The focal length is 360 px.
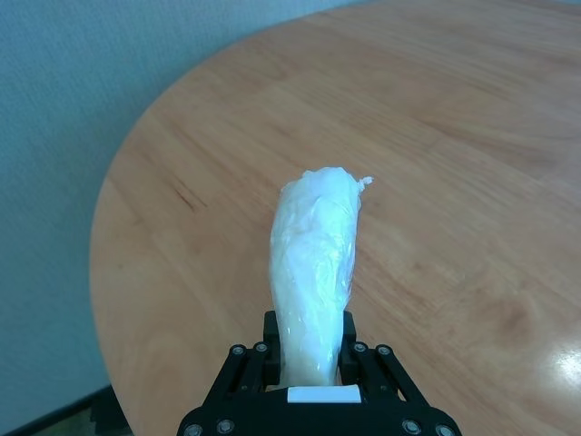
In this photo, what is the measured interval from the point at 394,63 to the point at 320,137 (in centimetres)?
14.3

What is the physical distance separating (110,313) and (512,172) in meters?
0.285

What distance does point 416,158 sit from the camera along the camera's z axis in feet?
0.892

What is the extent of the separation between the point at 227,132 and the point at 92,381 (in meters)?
0.817

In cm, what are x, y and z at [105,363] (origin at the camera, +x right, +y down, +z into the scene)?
(-9.7, 7.6, 18.9)

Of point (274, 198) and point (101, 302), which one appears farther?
point (274, 198)

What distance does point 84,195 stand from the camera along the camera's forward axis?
501mm

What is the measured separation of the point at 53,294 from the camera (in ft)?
1.965

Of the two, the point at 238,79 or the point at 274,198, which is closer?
the point at 274,198

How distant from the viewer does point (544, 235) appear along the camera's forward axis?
0.715 ft

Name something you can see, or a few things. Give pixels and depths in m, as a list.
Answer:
- bag [314,278]: 0.160 m
- worktop [454,182]: 0.253 m

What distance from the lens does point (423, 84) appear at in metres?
0.337

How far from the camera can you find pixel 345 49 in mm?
394

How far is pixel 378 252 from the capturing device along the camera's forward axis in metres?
0.220

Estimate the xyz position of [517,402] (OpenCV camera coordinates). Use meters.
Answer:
(0.106, 0.083, 0.162)

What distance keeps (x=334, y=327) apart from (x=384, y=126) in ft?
0.671

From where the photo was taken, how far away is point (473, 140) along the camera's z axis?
0.918 ft
